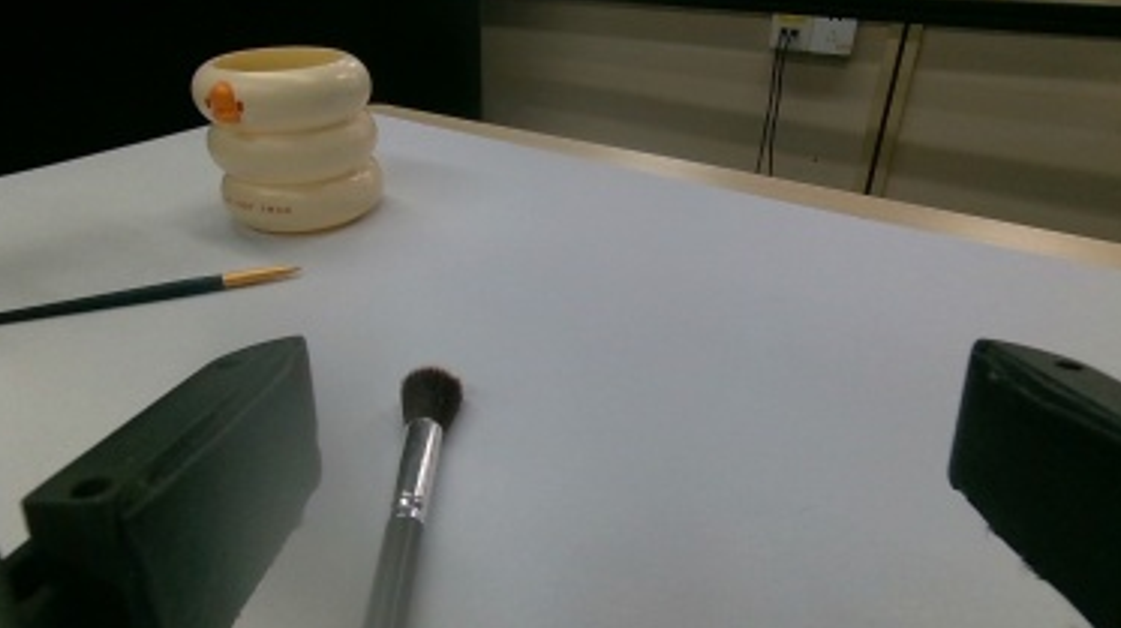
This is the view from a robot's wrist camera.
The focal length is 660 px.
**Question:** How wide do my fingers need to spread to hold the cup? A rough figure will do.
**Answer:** ~10 cm

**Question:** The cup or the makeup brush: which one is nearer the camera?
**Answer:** The makeup brush

